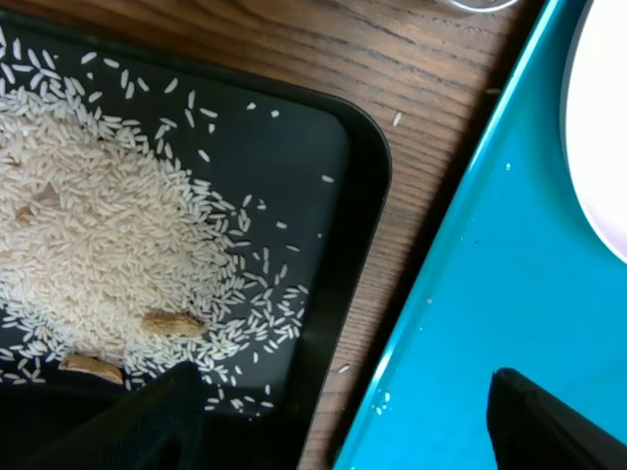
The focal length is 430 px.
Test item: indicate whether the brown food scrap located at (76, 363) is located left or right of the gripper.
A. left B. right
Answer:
A
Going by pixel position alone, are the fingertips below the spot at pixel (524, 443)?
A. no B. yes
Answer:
A
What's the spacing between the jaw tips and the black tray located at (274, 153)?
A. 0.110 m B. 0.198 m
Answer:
A
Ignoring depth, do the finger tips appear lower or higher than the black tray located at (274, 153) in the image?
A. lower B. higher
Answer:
A
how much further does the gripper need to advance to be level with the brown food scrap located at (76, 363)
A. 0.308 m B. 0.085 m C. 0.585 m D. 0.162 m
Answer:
B
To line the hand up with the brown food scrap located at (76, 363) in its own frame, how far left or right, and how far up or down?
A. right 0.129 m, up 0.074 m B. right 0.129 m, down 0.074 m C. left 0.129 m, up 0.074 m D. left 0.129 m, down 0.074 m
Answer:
D
